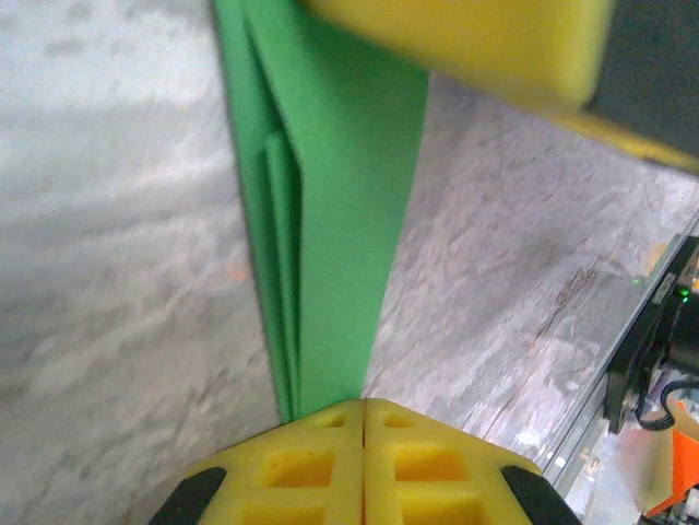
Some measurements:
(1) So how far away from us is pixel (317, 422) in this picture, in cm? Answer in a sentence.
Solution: Pixel (317, 422) lies at roughly 7.9 cm from the camera.
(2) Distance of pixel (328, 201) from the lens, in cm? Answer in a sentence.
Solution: From the lens, pixel (328, 201) is about 7.5 cm away.
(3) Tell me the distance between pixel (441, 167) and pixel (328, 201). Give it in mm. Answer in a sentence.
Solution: Between pixel (441, 167) and pixel (328, 201), the distance is 34 mm.
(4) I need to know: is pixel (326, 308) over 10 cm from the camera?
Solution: no
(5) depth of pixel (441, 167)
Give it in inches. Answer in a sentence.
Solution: Pixel (441, 167) lies at roughly 3.8 in from the camera.
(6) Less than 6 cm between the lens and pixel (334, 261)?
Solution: no
